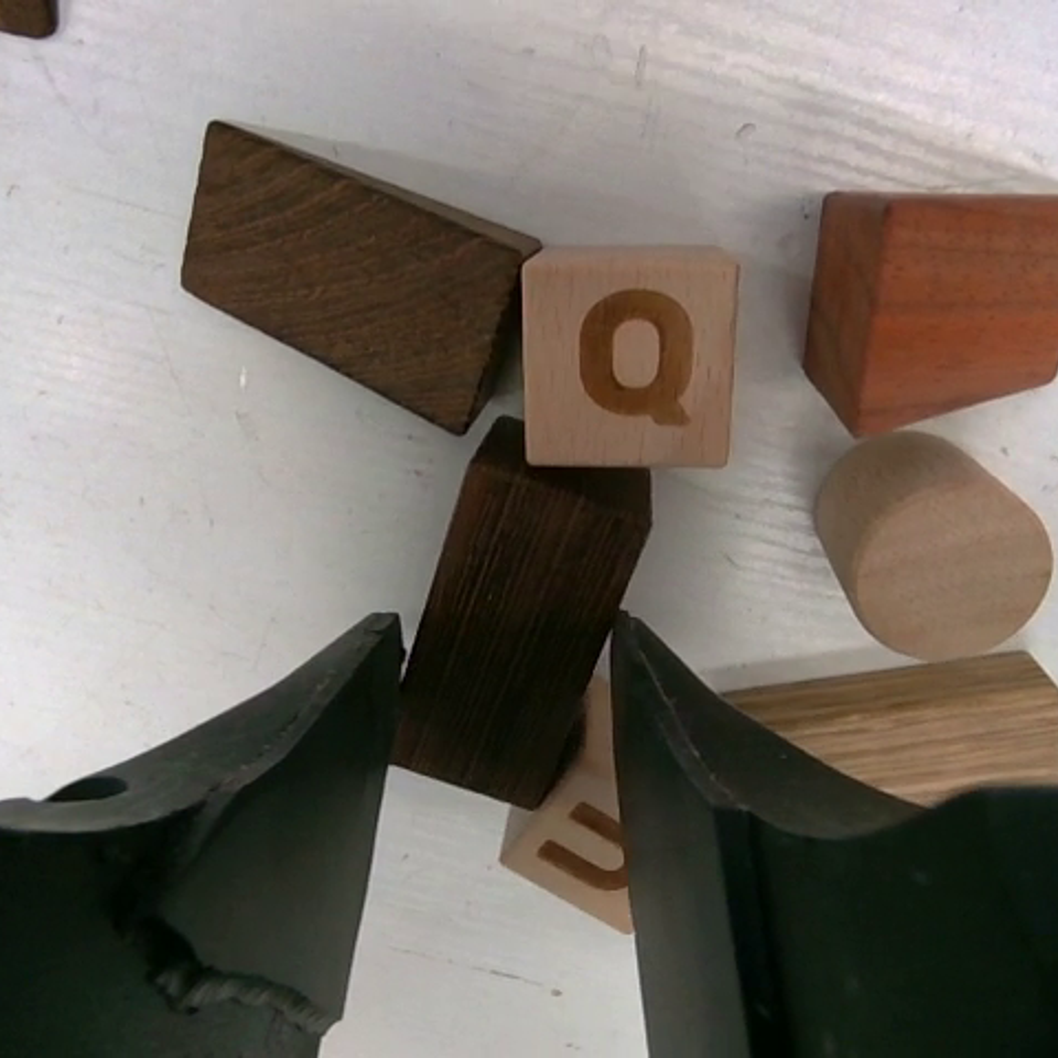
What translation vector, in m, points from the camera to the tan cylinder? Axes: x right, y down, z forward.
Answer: [0.060, 0.002, 0.128]
